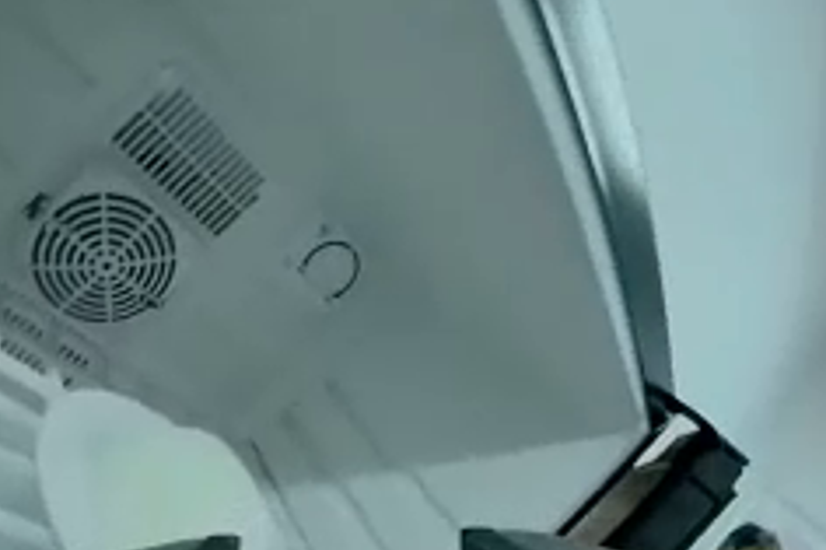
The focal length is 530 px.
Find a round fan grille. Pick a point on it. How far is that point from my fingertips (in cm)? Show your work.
Where the fingertips would meet: pixel (394, 526), depth: about 11.0 cm
Round fan grille: pixel (103, 250), depth: about 27.5 cm
Ahead = object depth - fingertip depth = 27.5 - 11.0 = 16.5 cm
Right of the fingertips: about -14.9 cm
Down from the fingertips: about -7.1 cm
Distance = sqrt(ahead^2 + right^2 + down^2) = sqrt(16.5^2 + (-14.9)^2 + (-7.1)^2) = 23.3 cm
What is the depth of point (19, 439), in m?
0.175
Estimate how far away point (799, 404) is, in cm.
214.5
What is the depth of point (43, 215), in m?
0.252
